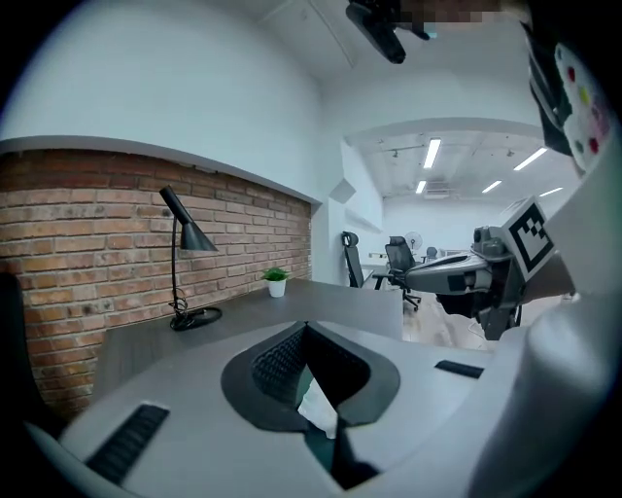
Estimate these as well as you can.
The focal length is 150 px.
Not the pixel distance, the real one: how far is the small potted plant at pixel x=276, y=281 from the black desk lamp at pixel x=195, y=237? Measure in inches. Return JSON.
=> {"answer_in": 18.2}
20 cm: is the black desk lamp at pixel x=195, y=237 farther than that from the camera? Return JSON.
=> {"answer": true}
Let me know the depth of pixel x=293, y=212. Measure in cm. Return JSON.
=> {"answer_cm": 123.3}
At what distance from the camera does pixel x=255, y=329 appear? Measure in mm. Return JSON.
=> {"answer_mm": 487}
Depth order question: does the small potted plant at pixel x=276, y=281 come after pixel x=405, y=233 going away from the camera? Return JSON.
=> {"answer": false}
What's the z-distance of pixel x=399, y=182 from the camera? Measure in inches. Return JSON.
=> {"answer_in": 186.7}
